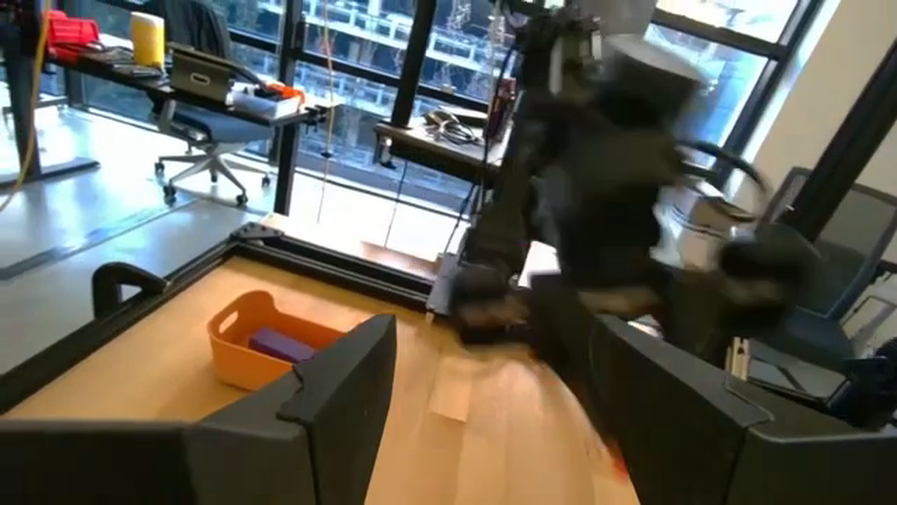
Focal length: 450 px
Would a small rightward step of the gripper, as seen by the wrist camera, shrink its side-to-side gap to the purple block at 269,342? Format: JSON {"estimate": "no"}
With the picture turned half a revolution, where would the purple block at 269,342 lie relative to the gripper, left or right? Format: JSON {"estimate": "right"}
